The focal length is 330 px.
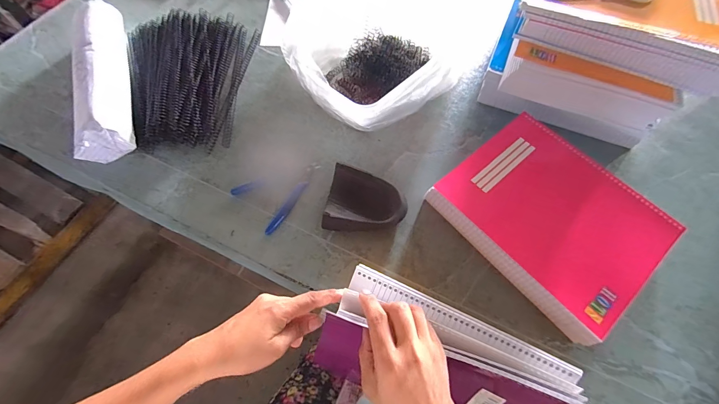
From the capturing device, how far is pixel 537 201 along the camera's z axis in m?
0.433

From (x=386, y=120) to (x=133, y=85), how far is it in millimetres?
418

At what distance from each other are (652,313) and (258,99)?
627 mm

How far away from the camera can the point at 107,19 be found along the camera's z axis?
1.904 ft

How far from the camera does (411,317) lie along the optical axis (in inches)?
11.67

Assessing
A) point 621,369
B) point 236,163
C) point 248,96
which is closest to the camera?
point 621,369

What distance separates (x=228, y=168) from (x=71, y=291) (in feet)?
4.214

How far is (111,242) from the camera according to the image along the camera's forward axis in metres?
1.329

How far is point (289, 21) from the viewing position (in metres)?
0.566

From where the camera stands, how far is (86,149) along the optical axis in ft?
1.504

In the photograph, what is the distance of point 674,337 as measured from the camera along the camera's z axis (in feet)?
1.291

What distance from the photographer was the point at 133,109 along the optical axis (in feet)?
1.664

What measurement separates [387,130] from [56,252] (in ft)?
4.743

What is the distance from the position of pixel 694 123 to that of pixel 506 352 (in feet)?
1.778

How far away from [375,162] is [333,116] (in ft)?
0.347

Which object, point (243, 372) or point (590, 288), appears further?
point (590, 288)

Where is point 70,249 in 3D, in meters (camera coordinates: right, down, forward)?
(-1.137, 0.185, 1.305)

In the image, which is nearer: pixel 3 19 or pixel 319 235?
pixel 319 235

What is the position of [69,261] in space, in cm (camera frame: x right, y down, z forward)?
(-115.6, 23.8, 131.9)

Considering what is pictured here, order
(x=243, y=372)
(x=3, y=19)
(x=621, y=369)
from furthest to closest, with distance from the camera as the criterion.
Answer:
(x=3, y=19), (x=621, y=369), (x=243, y=372)

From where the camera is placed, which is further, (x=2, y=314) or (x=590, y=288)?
(x=2, y=314)

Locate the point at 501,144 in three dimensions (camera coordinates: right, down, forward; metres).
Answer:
(0.200, -0.080, 0.467)

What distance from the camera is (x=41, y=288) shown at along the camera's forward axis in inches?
50.09
